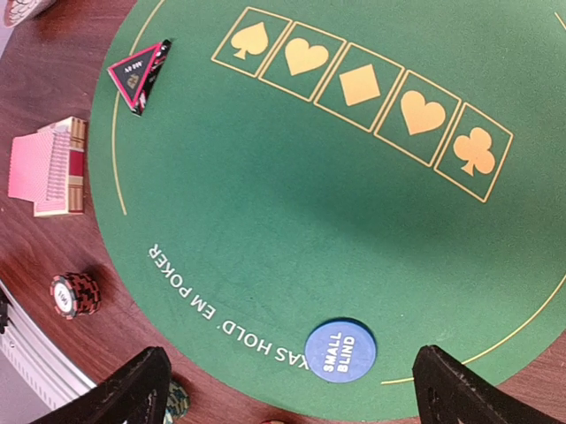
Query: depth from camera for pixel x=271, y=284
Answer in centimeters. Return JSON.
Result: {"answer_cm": 19.8}
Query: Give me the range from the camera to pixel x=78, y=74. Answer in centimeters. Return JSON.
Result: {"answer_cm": 24.5}
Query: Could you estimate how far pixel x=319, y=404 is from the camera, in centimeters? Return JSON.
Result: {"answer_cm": 19.0}
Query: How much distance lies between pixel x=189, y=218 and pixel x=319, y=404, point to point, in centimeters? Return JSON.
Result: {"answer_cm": 16.9}
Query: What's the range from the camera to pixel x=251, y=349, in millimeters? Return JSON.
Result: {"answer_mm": 201}
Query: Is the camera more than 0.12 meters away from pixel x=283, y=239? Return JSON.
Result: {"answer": true}
